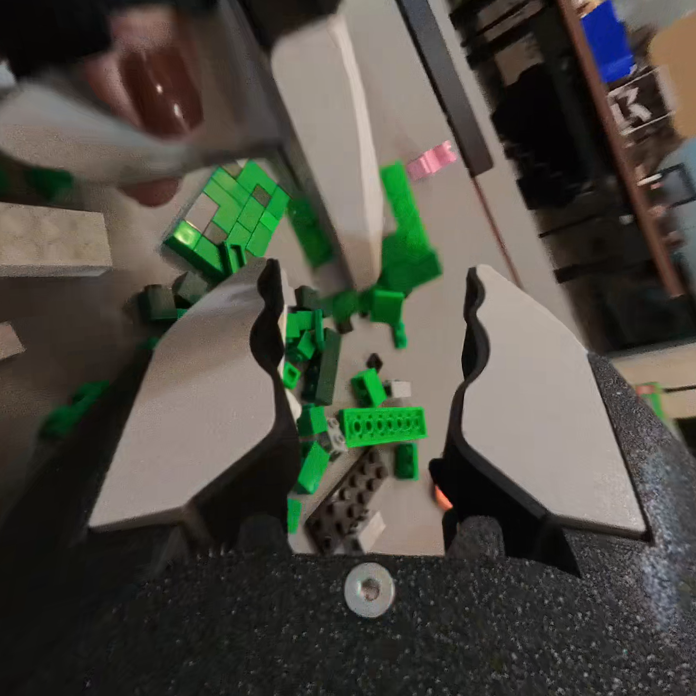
> Guess how far the spot at [208, 529] is from the lens.
The spot at [208, 529] sits about 6.9 cm away.
> In this picture, how far from the camera is the spot at [559, 228]?
About 227.7 cm from the camera.
> Say whether the spot at [175, 105] sits closer to the lens than the spot at [250, 222] does.
Yes
> Would the spot at [261, 450] be more than 4.9 cm from the camera in this shot?
Yes
> What's the camera depth reading for the spot at [319, 408]?
The camera is 17.4 cm from the spot at [319, 408].
> Determine whether the spot at [516, 98] is located at a distance greater than 300 cm from the camera.
No
> Please give distance of the spot at [250, 222] from the spot at [261, 450].
Around 11.8 cm, point to point.
